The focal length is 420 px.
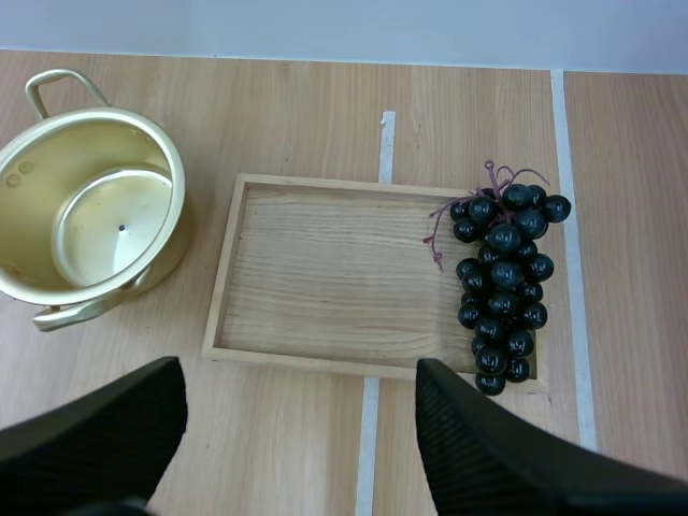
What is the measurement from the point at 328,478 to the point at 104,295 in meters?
0.208

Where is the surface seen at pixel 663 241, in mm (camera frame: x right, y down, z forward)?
(271, -17, 355)

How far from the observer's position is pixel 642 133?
15.21 inches

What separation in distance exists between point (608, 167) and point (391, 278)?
22.7 cm

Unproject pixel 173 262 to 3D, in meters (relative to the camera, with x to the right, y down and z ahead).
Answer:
(-0.148, 0.001, 0.355)

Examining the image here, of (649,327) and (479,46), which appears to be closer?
(649,327)

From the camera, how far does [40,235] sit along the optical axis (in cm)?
35.7

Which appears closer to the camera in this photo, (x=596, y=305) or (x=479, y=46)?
(x=596, y=305)

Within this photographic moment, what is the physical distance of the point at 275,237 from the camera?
0.365 meters

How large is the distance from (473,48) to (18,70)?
18.78 inches

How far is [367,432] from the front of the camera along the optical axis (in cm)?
32.0

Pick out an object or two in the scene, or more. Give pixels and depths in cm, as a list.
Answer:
- tray (323, 269): 35.4 cm
- bench (323, 108): 41.3 cm

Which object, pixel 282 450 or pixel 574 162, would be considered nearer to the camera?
pixel 282 450

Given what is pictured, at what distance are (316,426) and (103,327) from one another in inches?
7.92

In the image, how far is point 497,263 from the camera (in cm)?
29.6

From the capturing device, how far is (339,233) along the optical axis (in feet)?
1.189

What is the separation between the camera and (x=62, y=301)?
0.283 m

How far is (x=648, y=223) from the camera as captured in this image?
360 mm
